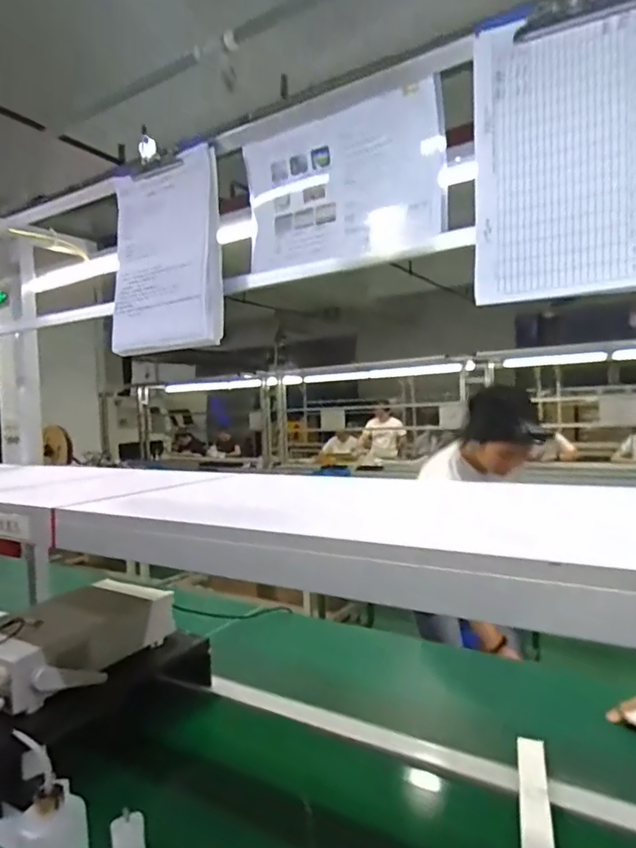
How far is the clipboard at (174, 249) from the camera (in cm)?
88.4
